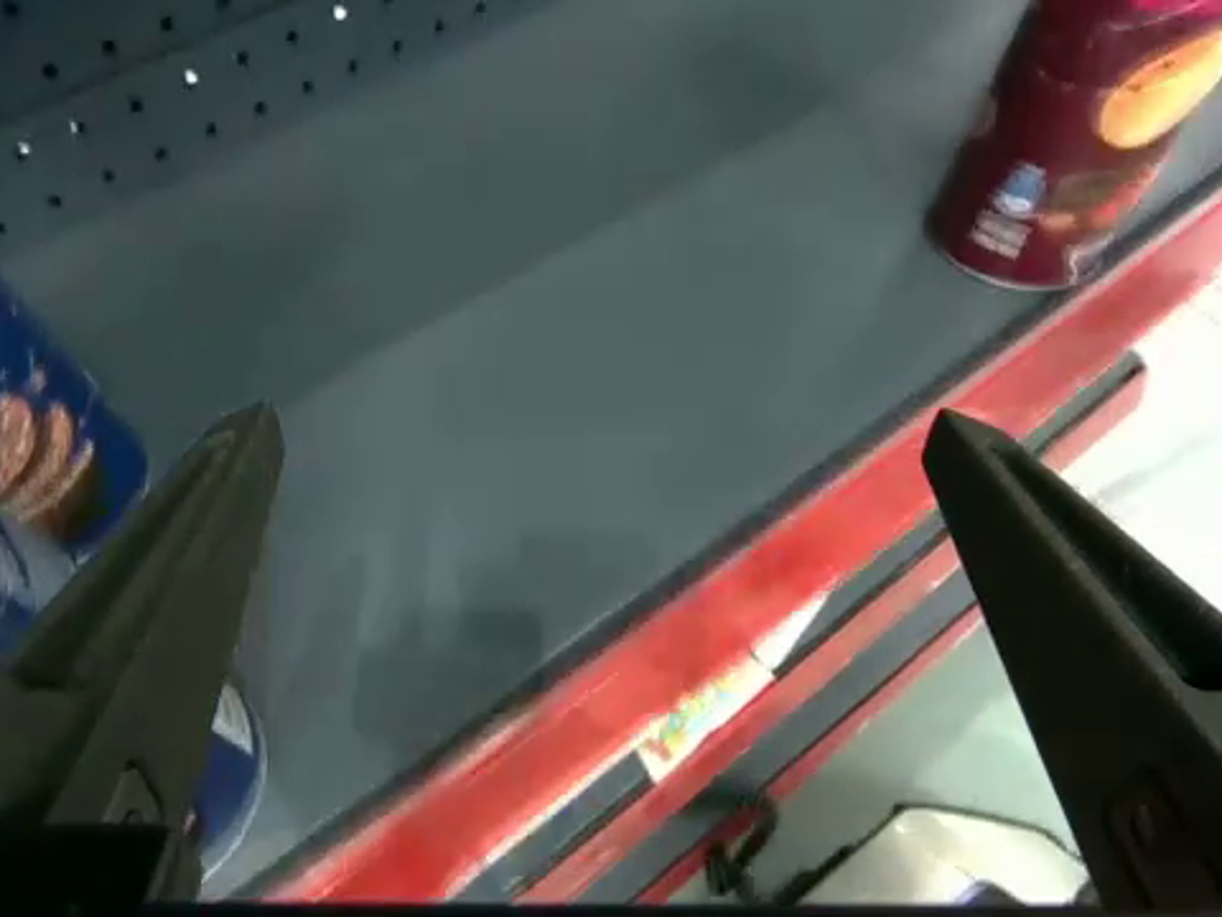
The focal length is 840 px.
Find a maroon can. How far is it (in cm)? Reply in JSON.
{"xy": [1116, 64], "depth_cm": 25.0}
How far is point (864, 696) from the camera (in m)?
1.051
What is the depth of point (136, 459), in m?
0.284
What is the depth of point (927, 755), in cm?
109.7
